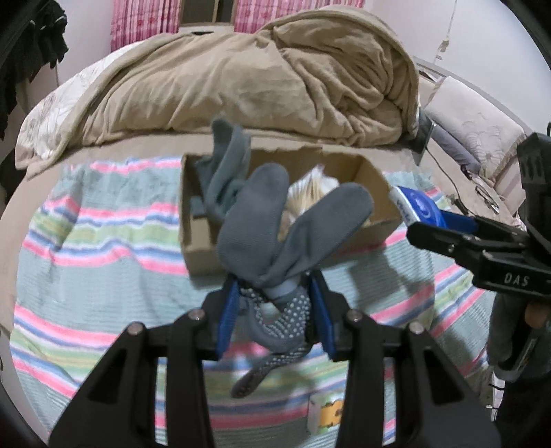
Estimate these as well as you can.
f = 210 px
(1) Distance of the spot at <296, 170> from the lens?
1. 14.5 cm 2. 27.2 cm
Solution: 2
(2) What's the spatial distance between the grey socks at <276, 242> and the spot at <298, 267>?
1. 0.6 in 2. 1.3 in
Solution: 1
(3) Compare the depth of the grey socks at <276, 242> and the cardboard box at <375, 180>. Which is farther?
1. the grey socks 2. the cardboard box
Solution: 2
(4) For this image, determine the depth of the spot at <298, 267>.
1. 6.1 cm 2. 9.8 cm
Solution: 2
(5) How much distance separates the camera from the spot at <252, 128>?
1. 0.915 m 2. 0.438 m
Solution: 2
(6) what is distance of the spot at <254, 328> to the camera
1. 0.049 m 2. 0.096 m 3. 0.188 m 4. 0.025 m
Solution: 2
